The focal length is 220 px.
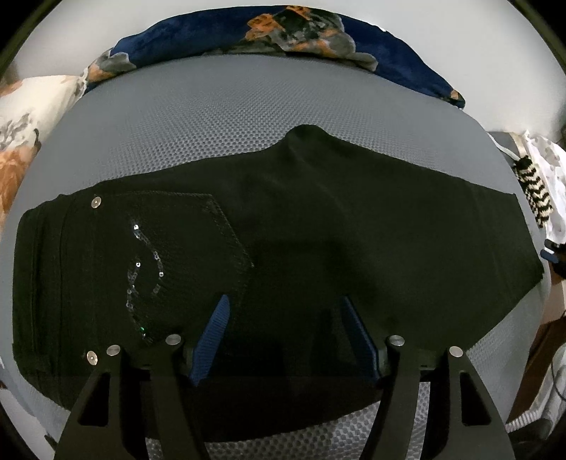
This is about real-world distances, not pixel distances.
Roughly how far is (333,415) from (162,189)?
20.0 cm

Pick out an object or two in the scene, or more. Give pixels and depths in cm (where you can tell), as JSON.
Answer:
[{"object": "back pocket", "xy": [166, 247], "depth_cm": 13.7}, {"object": "dark blue floral blanket", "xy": [283, 32]}, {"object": "grey mesh mattress", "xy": [219, 117]}, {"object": "white floral pillow", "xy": [25, 117]}]

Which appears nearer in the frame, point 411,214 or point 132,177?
point 132,177

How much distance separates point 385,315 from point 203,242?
5.53 inches

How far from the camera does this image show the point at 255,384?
10.3 centimetres

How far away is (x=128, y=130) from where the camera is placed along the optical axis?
0.643 feet

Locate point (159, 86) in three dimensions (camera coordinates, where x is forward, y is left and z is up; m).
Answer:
(0.248, 0.204, 0.252)

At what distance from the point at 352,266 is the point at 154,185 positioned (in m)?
0.168

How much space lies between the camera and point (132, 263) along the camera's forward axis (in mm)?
128

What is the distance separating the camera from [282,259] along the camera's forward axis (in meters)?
0.148

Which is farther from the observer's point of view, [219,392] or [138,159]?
[138,159]

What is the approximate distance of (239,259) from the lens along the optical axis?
14.4 centimetres

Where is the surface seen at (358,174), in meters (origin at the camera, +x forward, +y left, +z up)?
(0.190, -0.070, 0.061)

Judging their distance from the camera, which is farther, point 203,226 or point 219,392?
point 203,226

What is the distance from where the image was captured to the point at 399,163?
20.7 cm

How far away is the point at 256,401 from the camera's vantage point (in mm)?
97

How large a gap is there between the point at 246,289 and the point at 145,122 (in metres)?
0.242

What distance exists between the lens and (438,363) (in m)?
0.057
